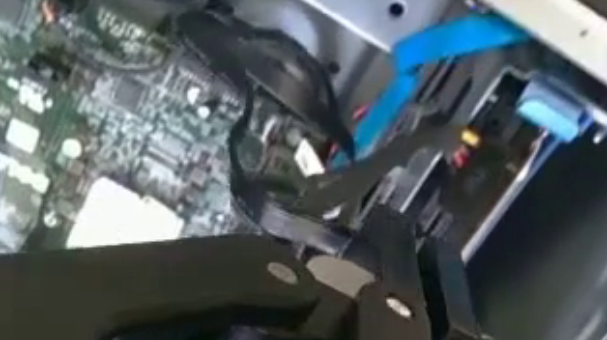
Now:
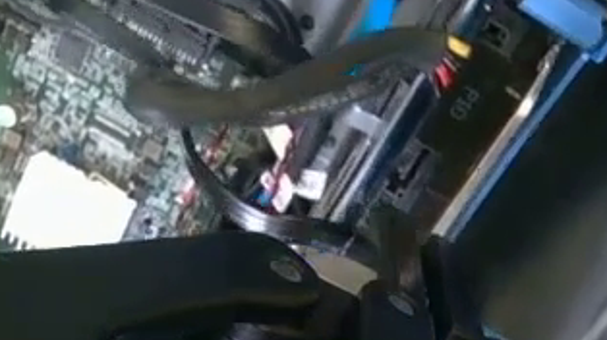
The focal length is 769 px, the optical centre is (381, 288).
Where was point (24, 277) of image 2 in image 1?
on the gripper
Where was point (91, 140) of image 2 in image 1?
[144, 167]
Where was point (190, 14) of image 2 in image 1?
[235, 64]
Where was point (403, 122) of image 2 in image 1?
[425, 185]
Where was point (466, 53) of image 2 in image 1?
[476, 142]
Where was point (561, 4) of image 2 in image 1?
[548, 110]
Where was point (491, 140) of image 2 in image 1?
[495, 202]
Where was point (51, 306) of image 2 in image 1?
on the gripper
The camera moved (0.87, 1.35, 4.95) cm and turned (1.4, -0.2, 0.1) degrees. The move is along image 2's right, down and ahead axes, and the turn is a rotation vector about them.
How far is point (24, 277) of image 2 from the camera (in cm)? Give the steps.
Match in image 1: it moves with the camera, so can't triangulate
Depth by eye: about 8.6 cm
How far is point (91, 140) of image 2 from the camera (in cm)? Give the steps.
Match in image 1: (144, 167)
Lens distortion: small
With the camera's turn undone = (144, 167) rotated by (-1.4, 0.2, -0.1) degrees = (148, 187)
Parallax in x = 148 - 91 = 57 px
Pixels from centre = 148 - 381 = -233 px
Depth = (focal length * move right - pixels from centre * move ahead) / parallax = (769 * 0.87 - (-233) * 4.95) / 57 = (669.03 - (-1153.35)) / 57 = 1822.38 / 57 = 32.0 cm
